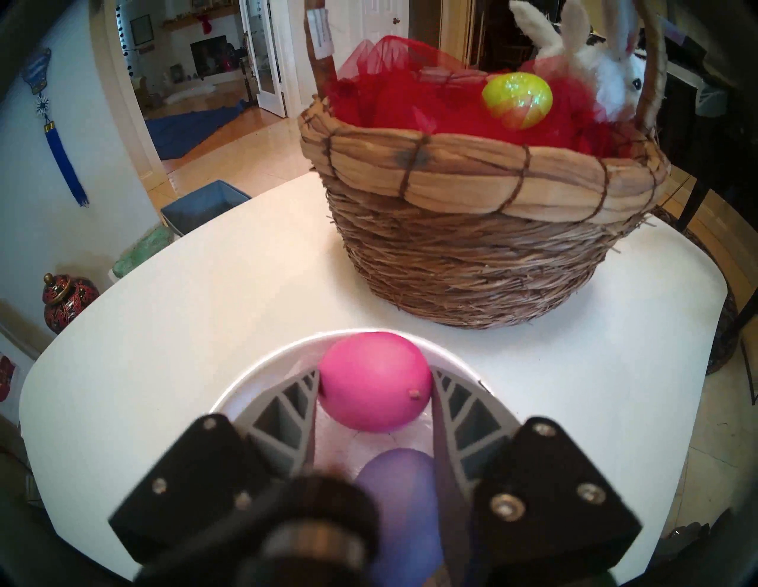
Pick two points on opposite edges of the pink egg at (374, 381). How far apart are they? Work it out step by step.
Real size ≈ 4.1 cm
Edge pixels: (373, 332), (376, 433)
Size in pixels = √((376 − 373)² + (433 − 332)²) = 101 px
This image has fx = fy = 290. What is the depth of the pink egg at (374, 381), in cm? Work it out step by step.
Distance from the camera = focal length × real size / size in pixels = 290 × 4.1 / 101 = 11.8 cm
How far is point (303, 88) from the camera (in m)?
2.76
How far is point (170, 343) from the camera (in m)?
0.20
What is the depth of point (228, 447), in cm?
6.8
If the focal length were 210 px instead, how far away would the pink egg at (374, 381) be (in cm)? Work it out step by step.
Distance from the camera = focal length × real size / size in pixels = 210 × 4.1 / 101 = 8.5 cm
